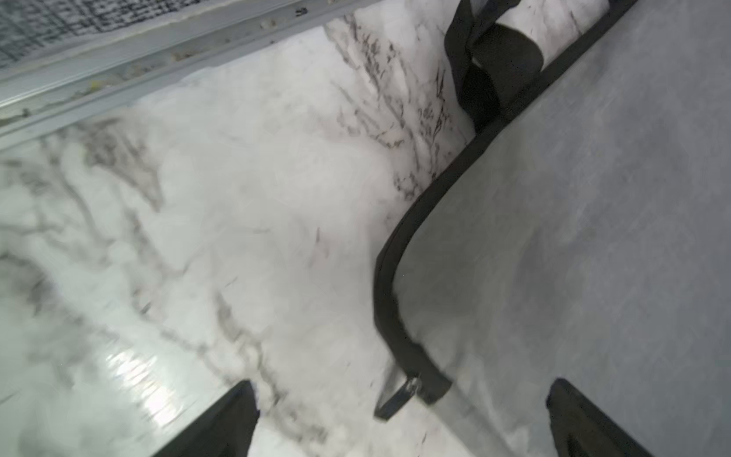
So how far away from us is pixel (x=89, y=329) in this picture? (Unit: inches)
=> About 4.9 inches from the camera.
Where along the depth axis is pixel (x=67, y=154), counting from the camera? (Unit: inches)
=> Roughly 5.0 inches.
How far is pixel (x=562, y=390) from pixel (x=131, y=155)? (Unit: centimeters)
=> I'd say 17.5 centimeters.
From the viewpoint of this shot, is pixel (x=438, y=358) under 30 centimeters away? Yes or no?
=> yes
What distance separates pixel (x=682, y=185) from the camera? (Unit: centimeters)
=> About 13.7 centimeters.
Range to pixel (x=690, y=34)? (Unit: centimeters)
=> Approximately 15.5 centimeters.
